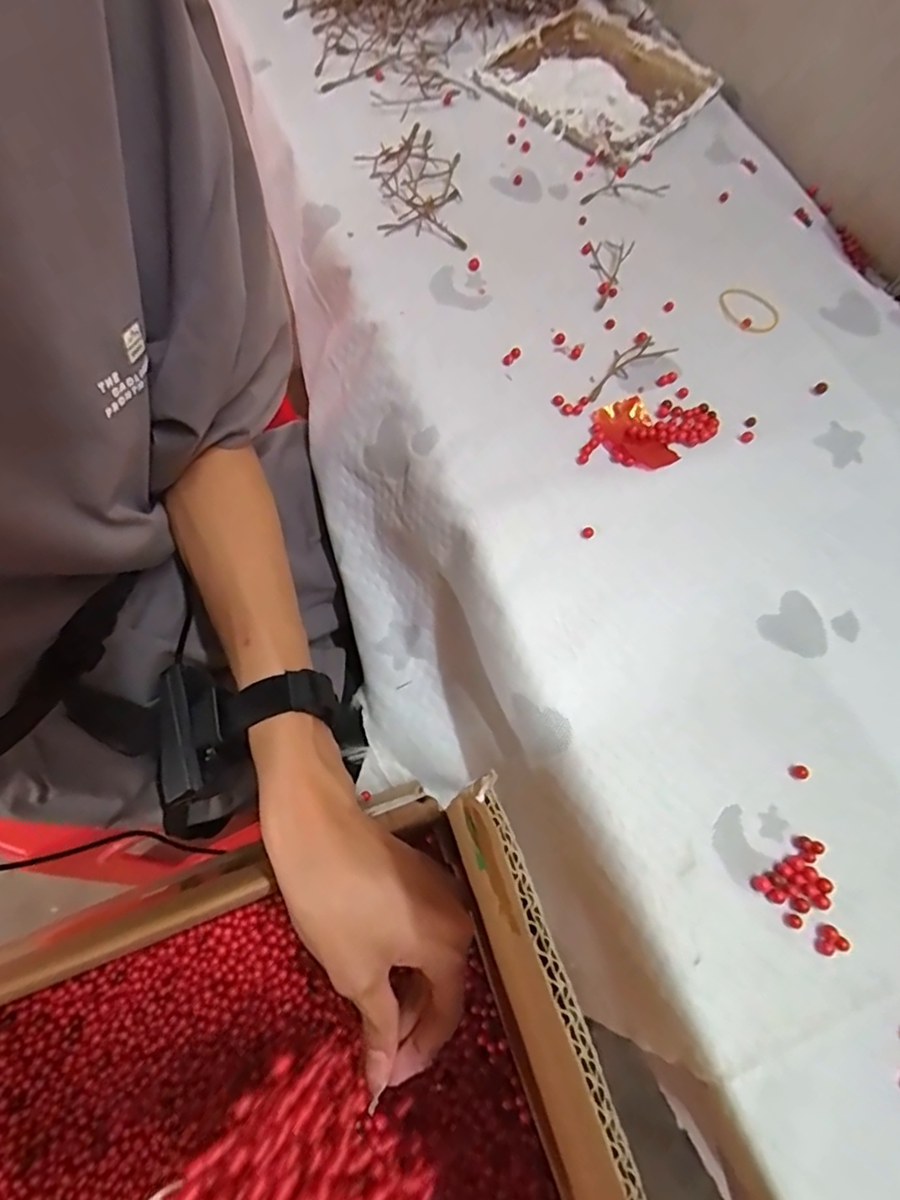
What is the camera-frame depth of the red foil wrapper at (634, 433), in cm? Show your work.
Edges: (608, 405), (653, 470)
Physical size parallel to the image plane ≈ 5.6 cm
Size in pixels = √((653 − 608)² + (470 − 405)²) = 79 px
Focal length ≈ 580 px
Depth = focal length × physical size / size in pixels = 580 × 5.6 / 79 = 41.1 cm
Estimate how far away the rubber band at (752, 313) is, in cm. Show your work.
Edges: (720, 294), (776, 326)
Physical size parallel to the image plane ≈ 5.3 cm
Size in pixels = √((776 − 720)² + (326 − 294)²) = 64 px
Depth = focal length × physical size / size in pixels = 580 × 5.3 / 64 = 48.0 cm
